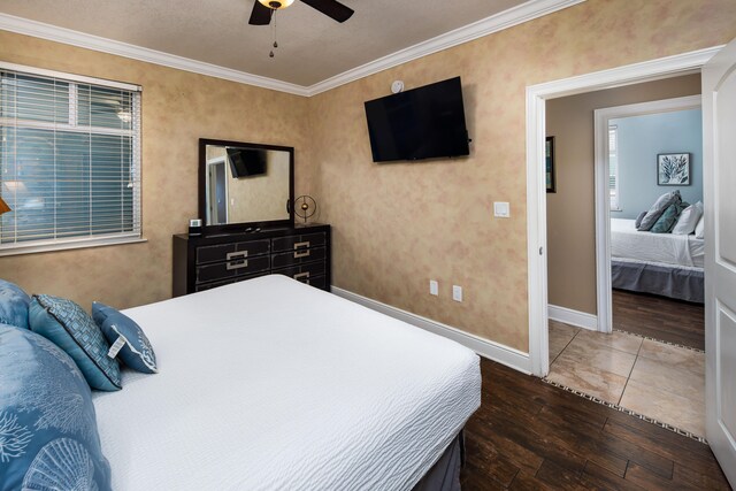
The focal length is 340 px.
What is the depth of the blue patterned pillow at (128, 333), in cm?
132.6
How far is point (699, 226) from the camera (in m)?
4.14
